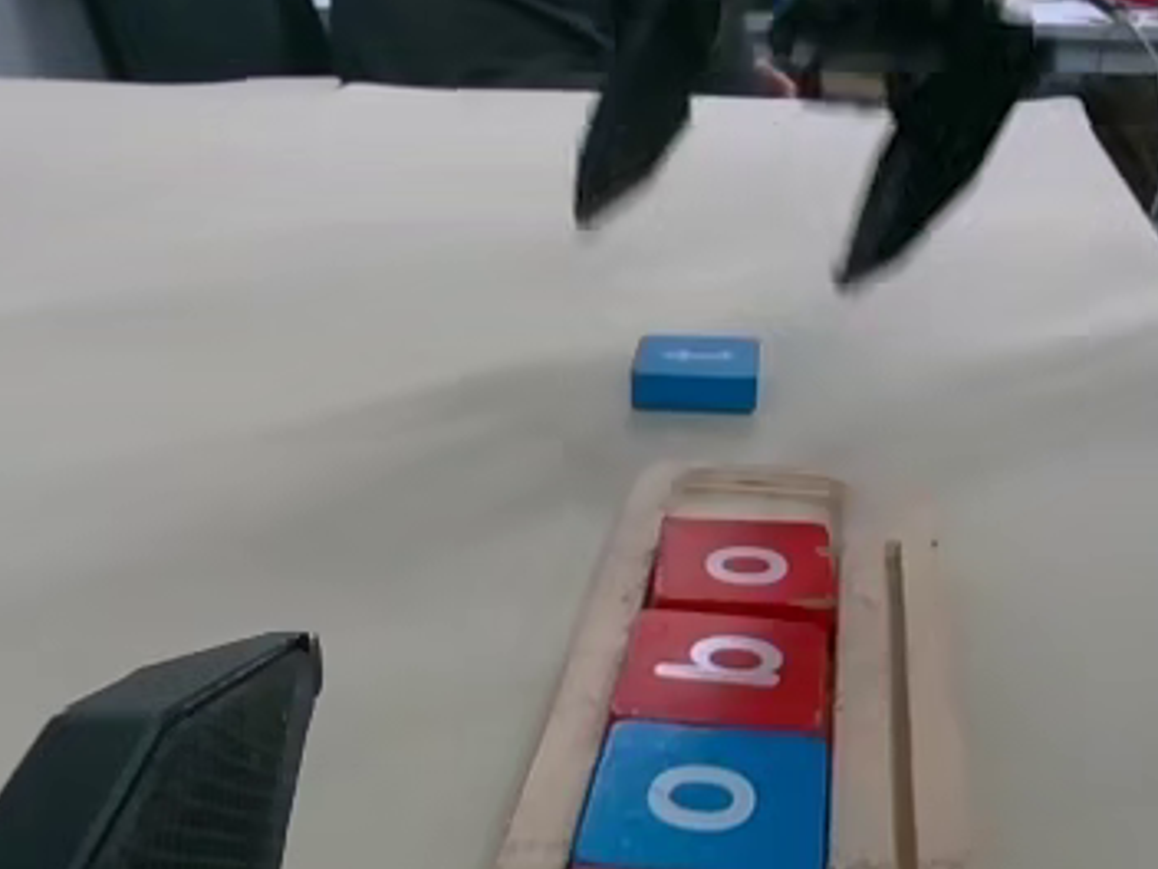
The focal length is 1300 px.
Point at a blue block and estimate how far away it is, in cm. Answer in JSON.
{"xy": [715, 804], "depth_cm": 17.9}
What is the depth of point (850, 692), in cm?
20.7
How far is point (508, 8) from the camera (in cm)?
113.4
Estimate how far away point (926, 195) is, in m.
0.326
